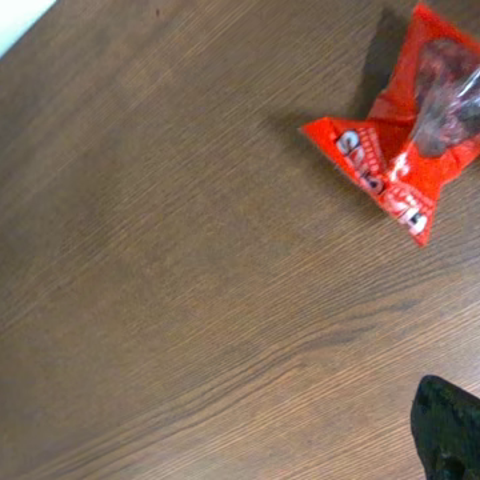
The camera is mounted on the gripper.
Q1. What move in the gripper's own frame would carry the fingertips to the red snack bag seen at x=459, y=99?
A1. 0.171 m right, 0.037 m up and 0.229 m forward, relative to the hand.

